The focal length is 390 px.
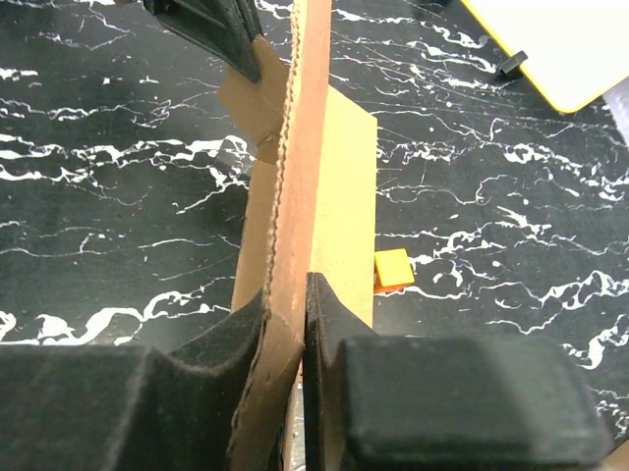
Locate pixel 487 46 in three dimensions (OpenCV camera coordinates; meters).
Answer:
(0.222, -0.248, 0.493)

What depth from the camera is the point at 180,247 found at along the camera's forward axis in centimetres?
29.6

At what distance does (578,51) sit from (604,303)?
0.286m

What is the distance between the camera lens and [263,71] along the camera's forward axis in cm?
25.2

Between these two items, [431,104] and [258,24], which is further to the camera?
[431,104]

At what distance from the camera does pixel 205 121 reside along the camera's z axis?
34.4cm

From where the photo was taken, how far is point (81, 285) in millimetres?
268

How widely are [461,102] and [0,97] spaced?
0.441 metres

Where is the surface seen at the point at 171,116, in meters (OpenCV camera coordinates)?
(-0.126, -0.108, 0.337)

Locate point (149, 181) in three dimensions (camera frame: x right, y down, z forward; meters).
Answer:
(-0.133, -0.047, 0.310)

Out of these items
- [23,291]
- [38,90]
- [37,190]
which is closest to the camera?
[23,291]

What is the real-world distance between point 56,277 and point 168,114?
0.162 metres

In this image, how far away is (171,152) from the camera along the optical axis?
324 millimetres

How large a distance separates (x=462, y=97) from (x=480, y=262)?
203mm

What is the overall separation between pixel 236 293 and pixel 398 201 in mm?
175

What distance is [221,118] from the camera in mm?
349

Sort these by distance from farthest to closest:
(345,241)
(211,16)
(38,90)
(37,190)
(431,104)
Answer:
1. (431,104)
2. (38,90)
3. (37,190)
4. (211,16)
5. (345,241)

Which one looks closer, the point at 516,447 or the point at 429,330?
the point at 516,447

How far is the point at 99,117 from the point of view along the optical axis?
0.319 meters

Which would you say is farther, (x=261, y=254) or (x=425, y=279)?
(x=425, y=279)

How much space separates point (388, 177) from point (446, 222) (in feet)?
0.231

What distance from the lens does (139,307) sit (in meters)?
0.273

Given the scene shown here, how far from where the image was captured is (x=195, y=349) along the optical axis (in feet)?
0.262
